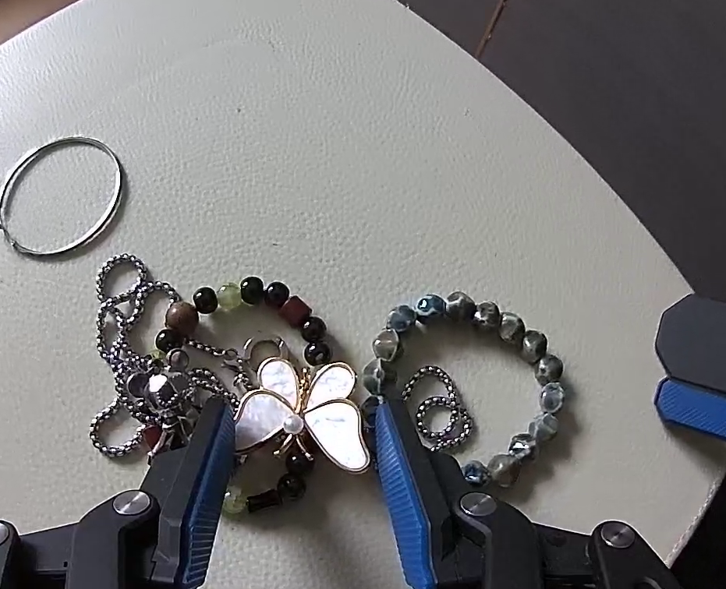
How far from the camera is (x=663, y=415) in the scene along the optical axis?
14.5 cm

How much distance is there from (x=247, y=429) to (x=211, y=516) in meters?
0.04

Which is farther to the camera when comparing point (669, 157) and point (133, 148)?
point (669, 157)

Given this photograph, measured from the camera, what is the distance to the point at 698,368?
8.0 centimetres

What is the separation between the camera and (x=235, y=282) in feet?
0.47

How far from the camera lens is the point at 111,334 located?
0.13 meters

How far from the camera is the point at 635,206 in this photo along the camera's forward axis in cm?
52.8

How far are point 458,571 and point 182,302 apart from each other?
0.336ft

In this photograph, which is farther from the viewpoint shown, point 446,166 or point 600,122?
point 600,122

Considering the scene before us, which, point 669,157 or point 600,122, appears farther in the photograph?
point 600,122

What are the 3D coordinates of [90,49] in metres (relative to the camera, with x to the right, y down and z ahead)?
(-0.118, -0.110, 0.167)

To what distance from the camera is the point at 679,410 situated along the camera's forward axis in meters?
0.14

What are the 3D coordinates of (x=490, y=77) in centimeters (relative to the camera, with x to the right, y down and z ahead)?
(5.8, -9.4, 19.2)

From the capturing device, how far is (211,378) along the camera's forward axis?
0.13m

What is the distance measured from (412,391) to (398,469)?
5.1 centimetres

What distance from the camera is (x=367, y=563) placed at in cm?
12.0

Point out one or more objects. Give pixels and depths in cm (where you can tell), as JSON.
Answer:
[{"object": "butterfly pendant", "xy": [304, 417], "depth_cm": 12.2}, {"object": "grey-blue bead bracelet", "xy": [486, 379]}, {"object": "ball chain", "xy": [118, 337]}, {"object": "multicoloured bead bracelet", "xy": [252, 297]}]

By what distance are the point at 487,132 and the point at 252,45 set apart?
0.10 m
